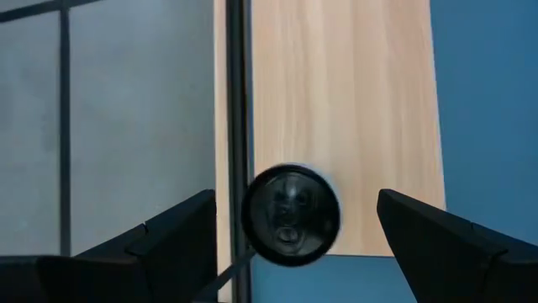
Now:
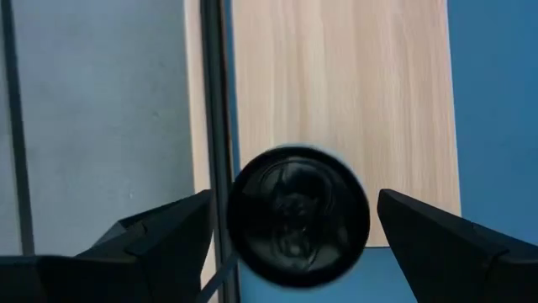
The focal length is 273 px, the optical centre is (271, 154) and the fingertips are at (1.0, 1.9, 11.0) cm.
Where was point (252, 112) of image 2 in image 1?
[266, 135]
